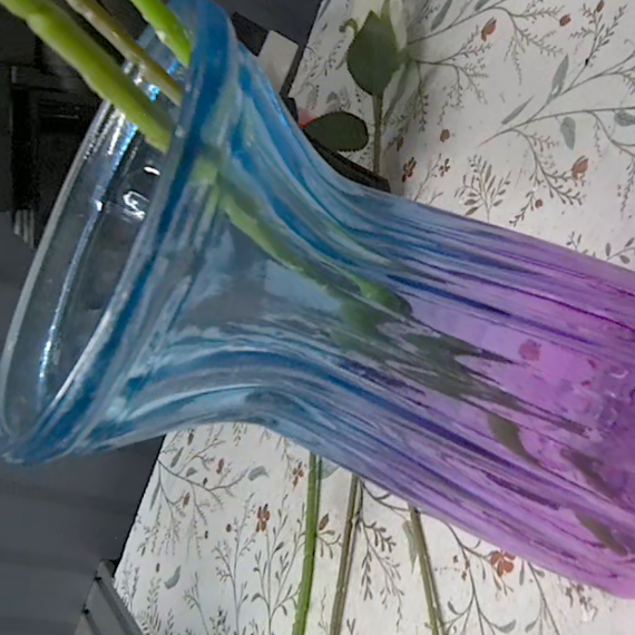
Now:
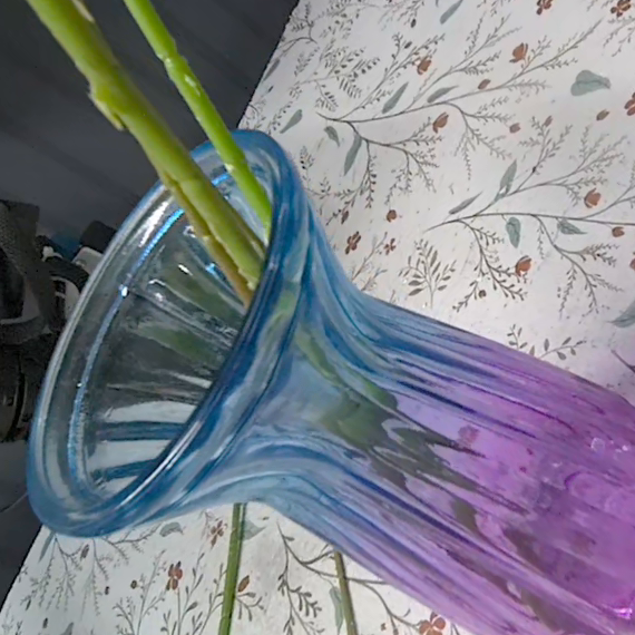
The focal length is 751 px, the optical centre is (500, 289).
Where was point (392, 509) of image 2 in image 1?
[408, 427]
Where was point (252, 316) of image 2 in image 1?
[163, 191]
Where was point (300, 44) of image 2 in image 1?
out of view
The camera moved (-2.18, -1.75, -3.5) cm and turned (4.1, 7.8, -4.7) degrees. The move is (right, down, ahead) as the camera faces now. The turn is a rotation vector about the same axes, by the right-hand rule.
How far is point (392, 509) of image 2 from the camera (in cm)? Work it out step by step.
Match in image 1: (408, 427)
Lens distortion: small, but non-square pixels can throw off triangulation
Depth ~ 21.2 cm
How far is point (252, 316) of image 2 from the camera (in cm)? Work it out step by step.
Match in image 1: (163, 191)
Lens distortion: small
With the camera's turn undone = (163, 191) rotated by (-4.1, -7.8, 4.7) degrees = (43, 207)
Shift in x = 43 - 252 = -209 px
Pixels from centre = 43 - 500 = -457 px
Depth = (focal length * move right - pixels from centre * move ahead) / shift = (751 * (-2.18) - (-457) * (-3.5)) / (-209) = (-1637.18 - 1599.5) / (-209) = -3236.68 / (-209) = 15.5 cm
